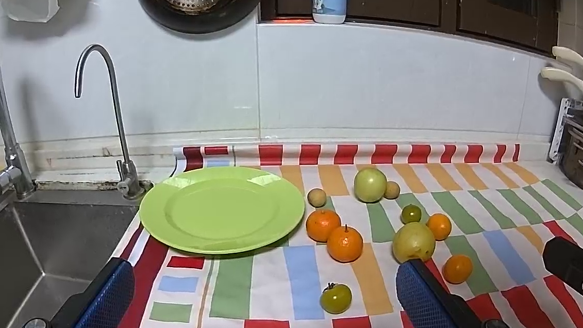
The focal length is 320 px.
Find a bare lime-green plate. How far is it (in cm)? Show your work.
Pixel: (210, 210)
Opposite edges: (139, 215), (304, 204)
Apparent size = sqrt((304 - 139)^2 + (215 - 204)^2) = 165 px
Actual size ≈ 21.2 cm
Distance from the camera = focal length * actual size / apparent size = 320 * 21.2 / 165 = 41.1 cm
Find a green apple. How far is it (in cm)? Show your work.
Pixel: (370, 181)
Opposite edges: (370, 167), (370, 202)
Apparent size = 202 - 167 = 35 px
Actual size ≈ 5.0 cm
Distance from the camera = focal length * actual size / apparent size = 320 * 5.0 / 35 = 45.7 cm
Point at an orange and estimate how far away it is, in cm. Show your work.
Pixel: (345, 244)
Opposite edges: (344, 225), (344, 262)
Apparent size = 262 - 225 = 37 px
Actual size ≈ 4.0 cm
Distance from the camera = focal length * actual size / apparent size = 320 * 4.0 / 37 = 34.6 cm
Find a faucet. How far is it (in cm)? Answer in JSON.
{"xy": [15, 177], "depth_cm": 47.4}
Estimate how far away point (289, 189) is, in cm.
45.0
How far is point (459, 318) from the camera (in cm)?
6.8
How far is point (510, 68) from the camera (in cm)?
48.3
